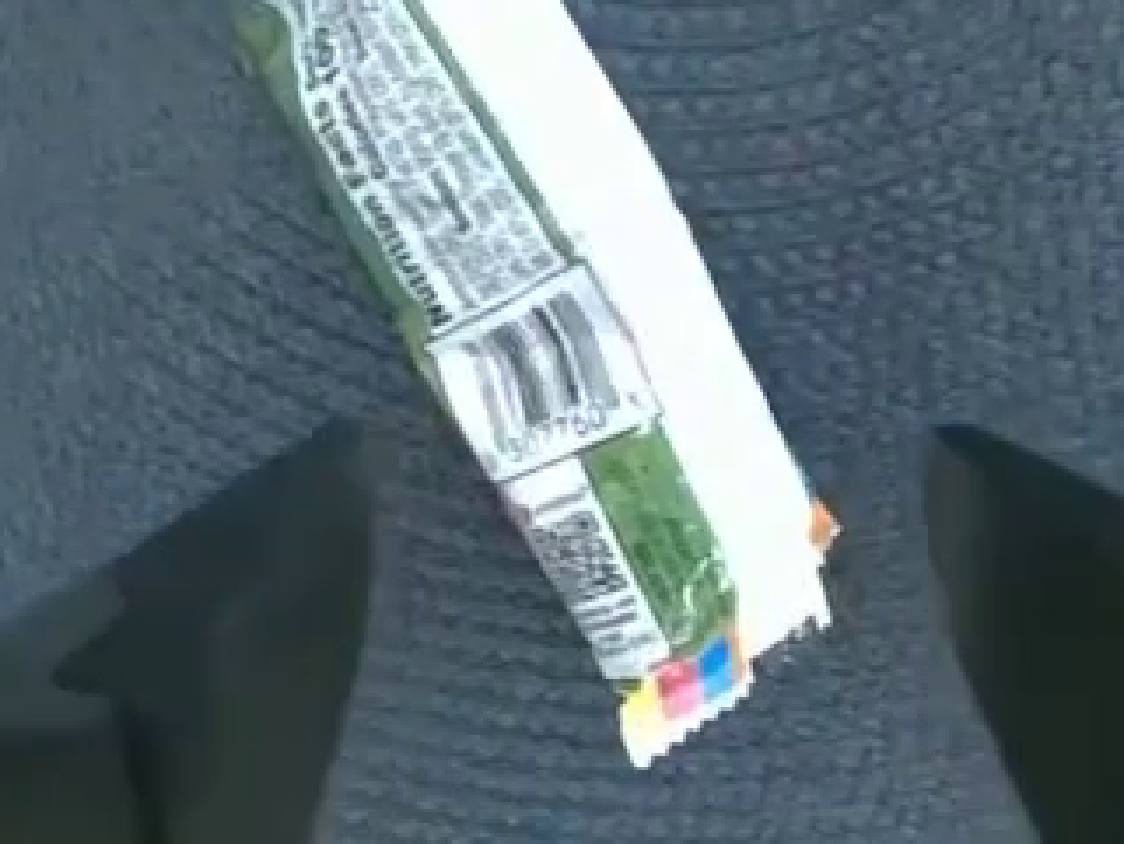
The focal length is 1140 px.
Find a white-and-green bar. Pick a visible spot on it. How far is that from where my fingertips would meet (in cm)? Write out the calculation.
Where the fingertips would meet: at (642, 509), depth ≈ 10.9 cm
White-and-green bar: at (446, 208), depth ≈ 13.1 cm
Forward = object depth - fingertip depth = 13.1 - 10.9 = 2.2 cm
Right of the fingertips ≈ -2.0 cm
Down from the fingertips ≈ -3.1 cm
Total distance = √(forward² + right² + down²) = √(2.2² + (-2.0)² + (-3.1)²) = 4.3 cm
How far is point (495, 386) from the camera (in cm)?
13.5
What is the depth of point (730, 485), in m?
0.129
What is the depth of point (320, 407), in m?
0.156
